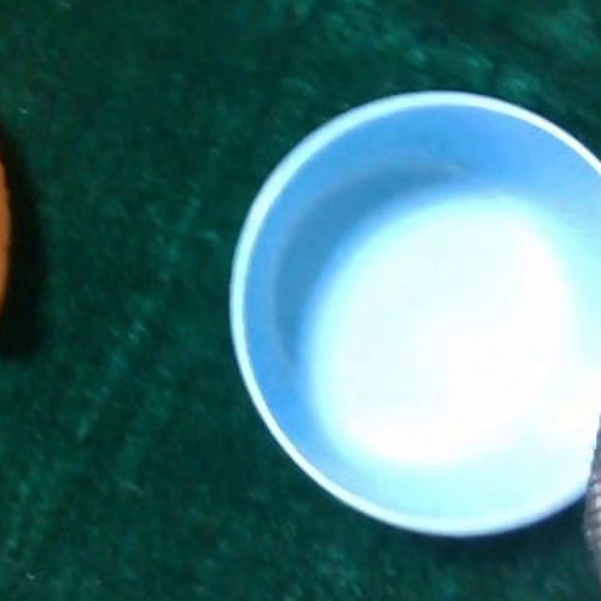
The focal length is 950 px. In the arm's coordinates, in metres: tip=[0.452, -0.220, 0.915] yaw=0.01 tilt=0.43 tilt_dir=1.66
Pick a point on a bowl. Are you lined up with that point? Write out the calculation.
Bowl: at (244, 301)
Going straight down, the gripper lands at: (222, 346)
Gap right in the image ~ 0.006 m
Gap up in the image ~ 0.016 m
Image right, in the arm's axes = (cos(yaw), sin(yaw)) = (cos(0.01), sin(0.01)) = (1.000, 0.010)
Image up, in the arm's axes = (-sin(yaw), cos(yaw)) = (-0.010, 1.000)
Move = gap right * image right + gap up * image up = 0.006 * (1.000, 0.010) + 0.016 * (-0.010, 1.000) = (0.006, 0.016) m
New position = tip + move = (0.452, -0.220) + (0.006, 0.016) = (0.458, -0.204) m
Length of the move = sqrt(0.006**2 + 0.016**2) = 0.017 m
Lined up (within 0.02 m)? 0.017 < 0.02, so yes
